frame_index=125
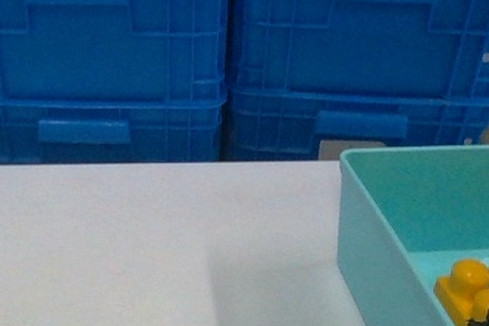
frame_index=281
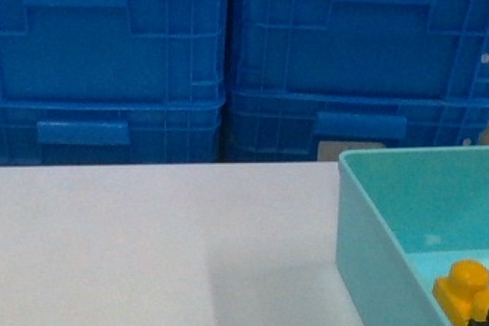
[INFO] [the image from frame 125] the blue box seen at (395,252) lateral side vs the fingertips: right
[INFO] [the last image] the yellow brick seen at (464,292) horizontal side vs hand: right
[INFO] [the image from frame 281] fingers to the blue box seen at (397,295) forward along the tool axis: 203 mm
